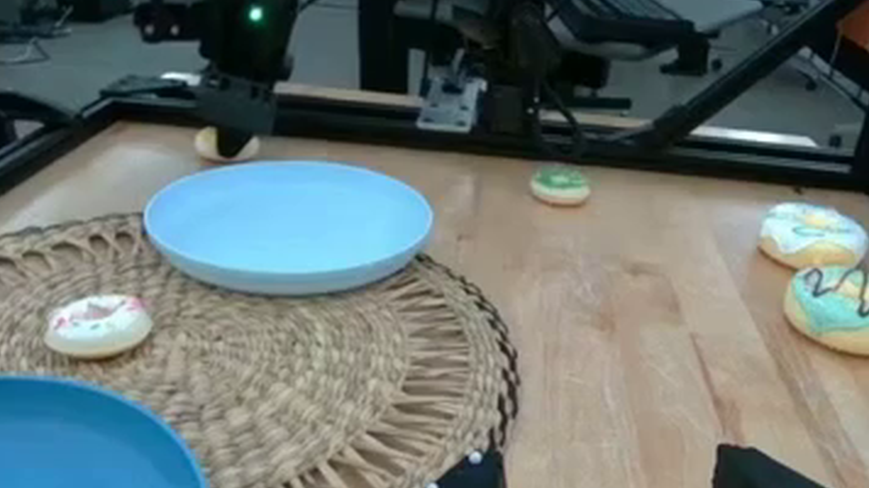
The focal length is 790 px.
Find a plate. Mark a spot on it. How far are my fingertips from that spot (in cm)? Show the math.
Where the fingertips would meet: at (602, 468), depth ≈ 11.0 cm
Plate: at (296, 225), depth ≈ 54.4 cm
Ahead = object depth - fingertip depth = 54.4 - 11.0 = 43.4 cm
Right of the fingertips ≈ -17.0 cm
Down from the fingertips ≈ -9.1 cm
Total distance = √(ahead² + right² + down²) = √(43.4² + (-17.0)² + (-9.1)²) = 47.5 cm
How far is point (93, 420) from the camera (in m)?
0.32
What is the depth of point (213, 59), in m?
0.56
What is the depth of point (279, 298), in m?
0.47
